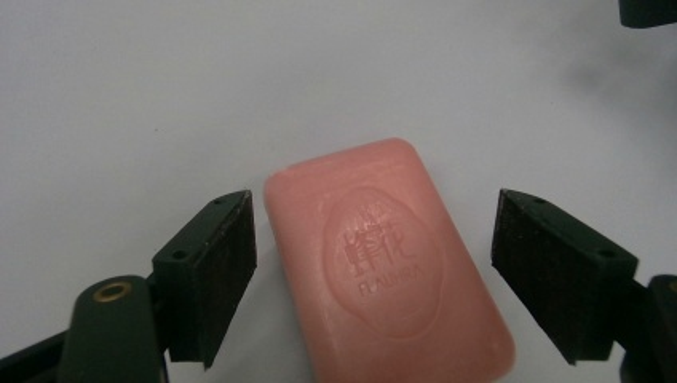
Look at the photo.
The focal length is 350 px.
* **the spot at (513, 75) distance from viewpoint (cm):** 16.6
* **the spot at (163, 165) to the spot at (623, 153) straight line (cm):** 19.4
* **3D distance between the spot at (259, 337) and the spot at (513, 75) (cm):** 16.0
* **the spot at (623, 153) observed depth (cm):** 14.9
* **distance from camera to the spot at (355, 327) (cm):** 8.8
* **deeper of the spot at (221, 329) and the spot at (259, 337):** spot at (259, 337)
